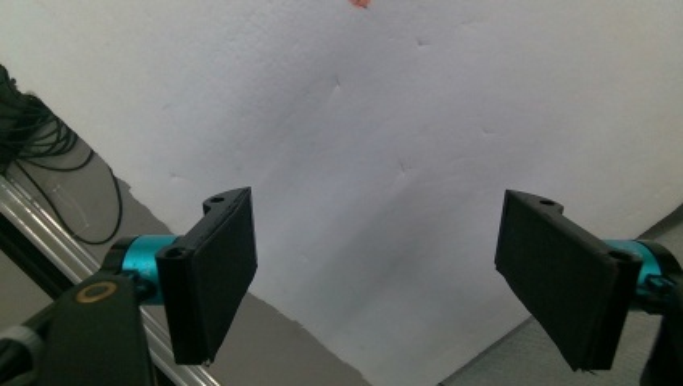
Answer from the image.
the spot at (94,197) depth estimate:
22.0 inches
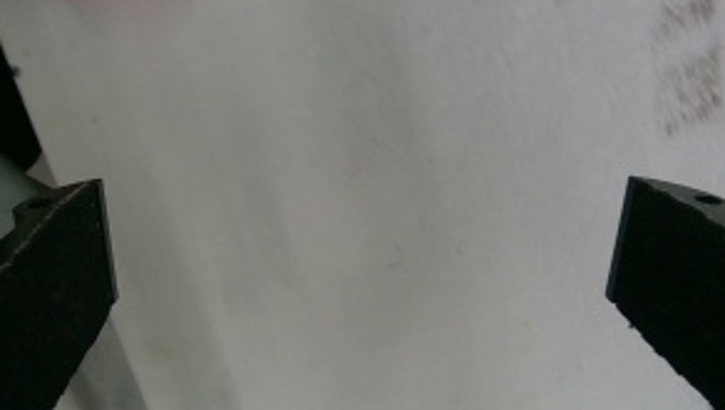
the spot at (641,205) depth estimate:
3.8 inches
